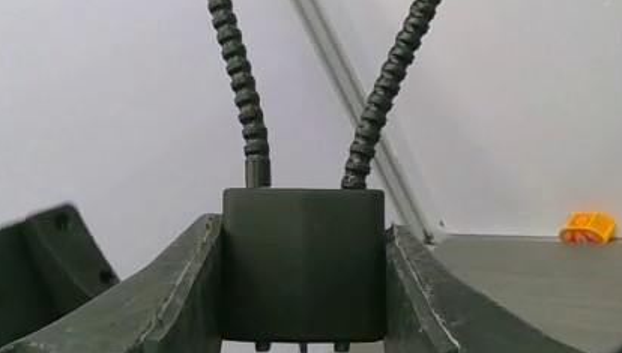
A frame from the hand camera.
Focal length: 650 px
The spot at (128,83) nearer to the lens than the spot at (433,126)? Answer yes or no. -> Yes
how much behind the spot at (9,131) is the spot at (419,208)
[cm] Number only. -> 33.7
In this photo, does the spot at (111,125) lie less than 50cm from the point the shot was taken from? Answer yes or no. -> No
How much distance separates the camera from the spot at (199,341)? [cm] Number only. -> 10.4
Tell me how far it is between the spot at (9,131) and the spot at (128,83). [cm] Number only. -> 15.2
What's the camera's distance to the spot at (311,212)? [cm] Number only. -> 13.1
